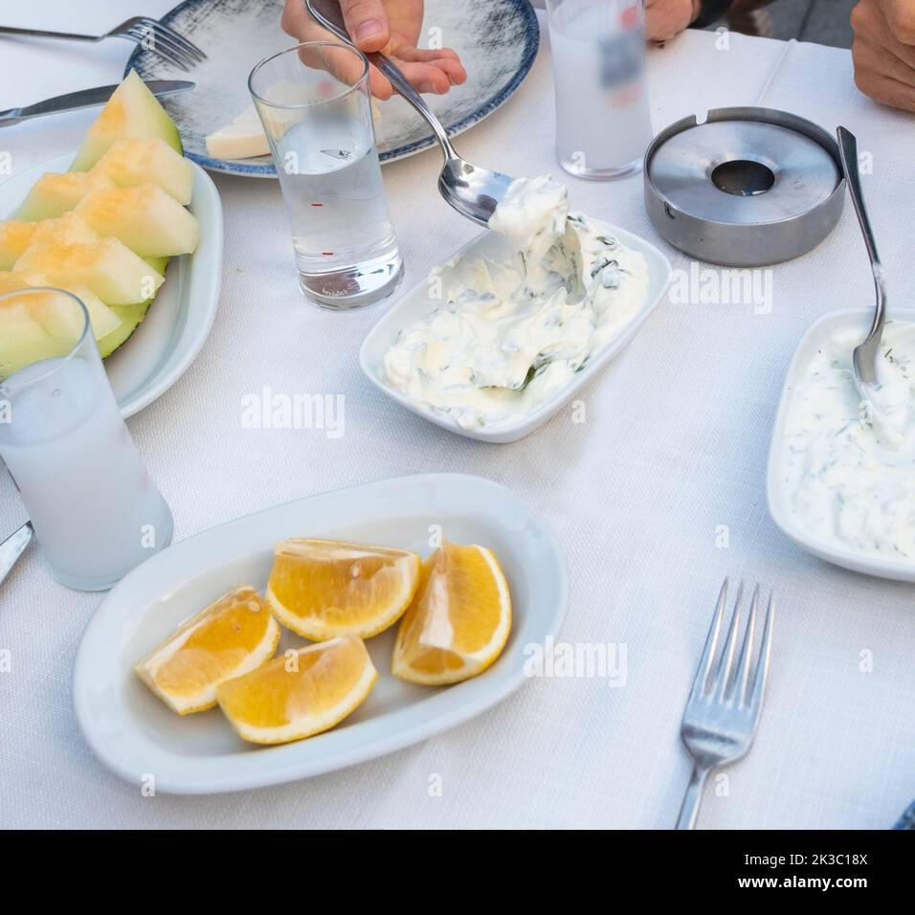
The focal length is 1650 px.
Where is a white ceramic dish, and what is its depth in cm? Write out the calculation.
Pixel: (248, 560)
Edge pixels: (80, 717), (554, 546)
Size in the image = sqrt((554 - 80)**2 + (717 - 546)**2) = 504 px
Physical size ~ 20.7 cm
Distance = focal length * physical size / size in the image = 1650 * 20.7 / 504 = 67.8 cm
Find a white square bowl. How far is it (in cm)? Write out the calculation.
Pixel: (425, 304)
Edge pixels: (363, 371), (664, 292)
Size in the image = sqrt((664 - 363)**2 + (371 - 292)**2) = 311 px
Physical size ~ 14.8 cm
Distance = focal length * physical size / size in the image = 1650 * 14.8 / 311 = 78.5 cm
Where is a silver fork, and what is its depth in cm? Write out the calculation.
Pixel: (725, 696)
Edge pixels: (690, 828), (754, 587)
Size in the image = sqrt((754 - 690)**2 + (828 - 587)**2) = 249 px
Physical size ~ 9.8 cm
Distance = focal length * physical size / size in the image = 1650 * 9.8 / 249 = 64.9 cm
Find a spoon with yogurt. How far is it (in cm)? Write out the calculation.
Pixel: (872, 344)
Edge pixels: (844, 127), (884, 438)
Size in the image = sqrt((884 - 844)**2 + (438 - 127)**2) = 314 px
Physical size ~ 13.4 cm
Distance = focal length * physical size / size in the image = 1650 * 13.4 / 314 = 70.4 cm
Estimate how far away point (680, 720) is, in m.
0.65
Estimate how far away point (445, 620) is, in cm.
66.0
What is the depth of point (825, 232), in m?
0.81
